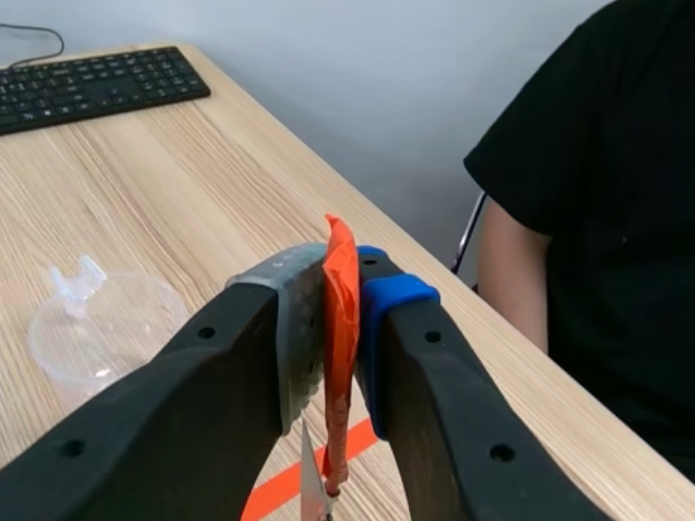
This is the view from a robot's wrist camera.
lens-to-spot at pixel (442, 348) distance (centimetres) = 9
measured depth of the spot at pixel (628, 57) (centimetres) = 55
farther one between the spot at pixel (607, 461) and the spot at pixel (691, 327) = spot at pixel (691, 327)
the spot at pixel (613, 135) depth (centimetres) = 56
